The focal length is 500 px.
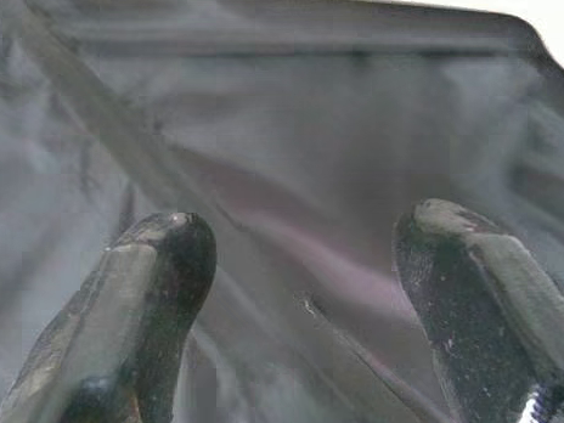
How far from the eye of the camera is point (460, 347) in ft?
0.25

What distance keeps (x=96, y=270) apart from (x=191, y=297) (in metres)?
0.02

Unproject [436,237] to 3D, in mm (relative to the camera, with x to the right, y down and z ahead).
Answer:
(26, 4, 83)

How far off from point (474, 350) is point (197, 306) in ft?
0.16

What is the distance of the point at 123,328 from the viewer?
0.06 m

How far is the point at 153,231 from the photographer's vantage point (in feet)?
0.26

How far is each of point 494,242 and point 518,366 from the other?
0.02m

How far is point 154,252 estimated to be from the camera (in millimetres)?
74

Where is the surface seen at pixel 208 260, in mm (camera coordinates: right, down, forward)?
(-14, 9, 91)

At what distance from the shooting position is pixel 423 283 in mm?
88

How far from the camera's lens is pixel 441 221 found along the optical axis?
0.09m

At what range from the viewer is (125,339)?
0.195ft

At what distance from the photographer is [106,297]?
0.07m

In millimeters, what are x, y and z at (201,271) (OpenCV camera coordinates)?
(-15, 11, 88)

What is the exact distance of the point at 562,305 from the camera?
0.06m

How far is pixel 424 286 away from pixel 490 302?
0.02 meters
